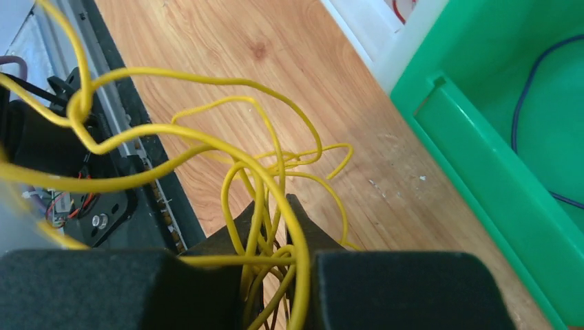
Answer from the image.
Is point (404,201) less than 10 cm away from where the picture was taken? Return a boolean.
False

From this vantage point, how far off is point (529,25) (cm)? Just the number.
10.8

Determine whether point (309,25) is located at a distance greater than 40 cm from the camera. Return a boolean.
False

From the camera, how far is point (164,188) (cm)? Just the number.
25.7

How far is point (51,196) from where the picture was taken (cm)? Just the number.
32.6

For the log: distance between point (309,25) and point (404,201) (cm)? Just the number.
13.1

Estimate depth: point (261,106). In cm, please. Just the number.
20.9

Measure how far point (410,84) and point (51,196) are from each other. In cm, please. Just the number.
38.2

